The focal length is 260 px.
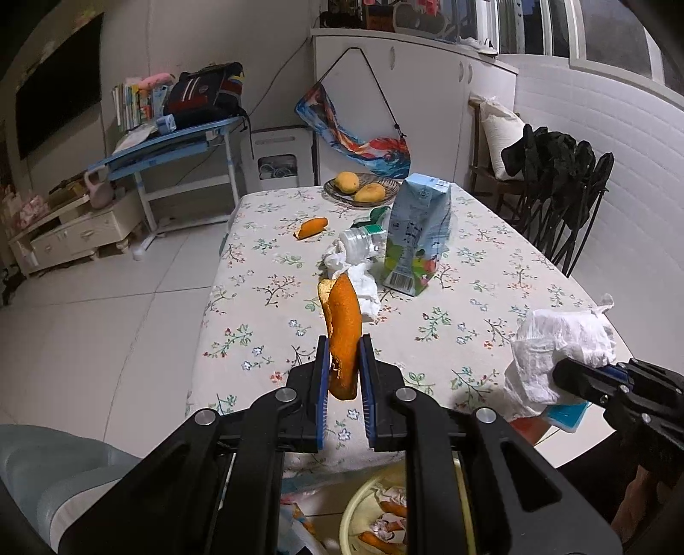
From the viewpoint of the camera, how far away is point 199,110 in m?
0.78

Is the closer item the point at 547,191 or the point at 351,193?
the point at 351,193

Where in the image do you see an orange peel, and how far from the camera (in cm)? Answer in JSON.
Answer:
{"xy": [343, 333], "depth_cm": 12.3}

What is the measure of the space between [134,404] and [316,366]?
32.80 inches

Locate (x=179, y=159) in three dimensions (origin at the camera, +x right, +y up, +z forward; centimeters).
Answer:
(-93.2, 68.3, 121.6)

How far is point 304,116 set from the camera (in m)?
1.04

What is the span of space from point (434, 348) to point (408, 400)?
168 mm

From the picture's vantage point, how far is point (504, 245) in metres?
0.37

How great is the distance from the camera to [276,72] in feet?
3.51

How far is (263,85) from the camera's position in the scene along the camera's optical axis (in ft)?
3.62

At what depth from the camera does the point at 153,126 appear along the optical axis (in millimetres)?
842

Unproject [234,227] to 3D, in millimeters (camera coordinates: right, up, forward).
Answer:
(-176, 83, 409)

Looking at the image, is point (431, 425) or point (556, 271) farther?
point (556, 271)

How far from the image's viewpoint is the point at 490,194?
4.255 ft

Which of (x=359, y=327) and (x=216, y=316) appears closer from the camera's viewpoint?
(x=359, y=327)

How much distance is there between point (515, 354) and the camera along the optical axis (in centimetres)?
12.9

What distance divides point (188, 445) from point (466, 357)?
0.749 ft

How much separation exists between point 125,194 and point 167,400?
4.070 feet
